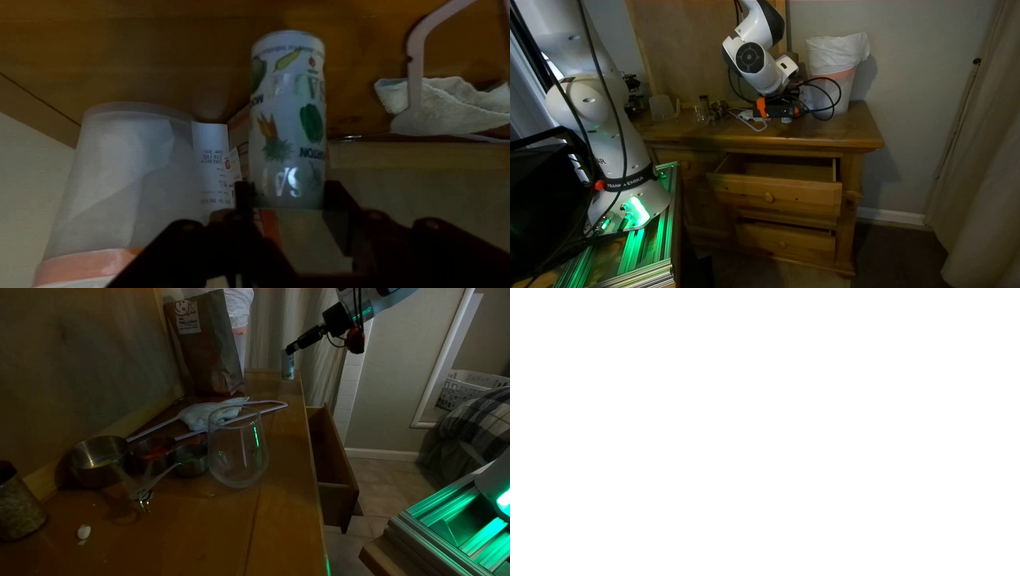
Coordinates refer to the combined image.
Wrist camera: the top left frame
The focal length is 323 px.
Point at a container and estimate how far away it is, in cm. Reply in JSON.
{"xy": [288, 121], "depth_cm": 15.7}
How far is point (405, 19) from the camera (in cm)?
22.7
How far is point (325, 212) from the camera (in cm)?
16.4
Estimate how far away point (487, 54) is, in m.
0.268
